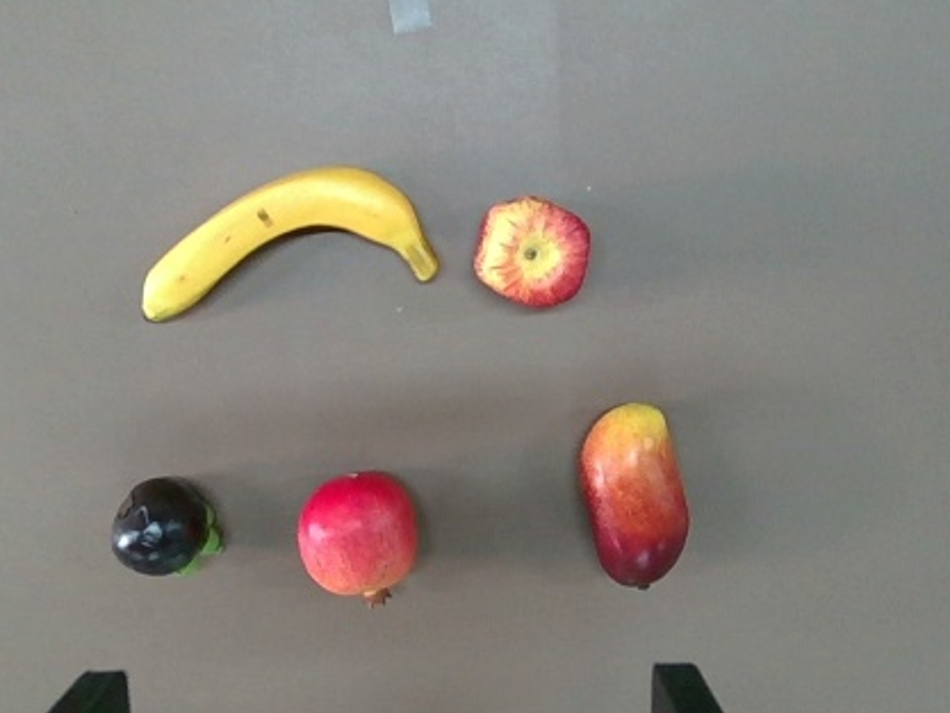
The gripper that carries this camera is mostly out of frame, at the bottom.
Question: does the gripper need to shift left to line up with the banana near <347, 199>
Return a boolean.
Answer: true

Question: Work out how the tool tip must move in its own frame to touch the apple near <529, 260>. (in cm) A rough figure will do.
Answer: right by 5; up by 8; forward by 36

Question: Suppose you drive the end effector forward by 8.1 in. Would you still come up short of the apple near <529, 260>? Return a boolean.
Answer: true

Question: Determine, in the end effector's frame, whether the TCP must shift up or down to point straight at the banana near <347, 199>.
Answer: up

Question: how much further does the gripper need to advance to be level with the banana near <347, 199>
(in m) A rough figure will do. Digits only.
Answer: 0.38

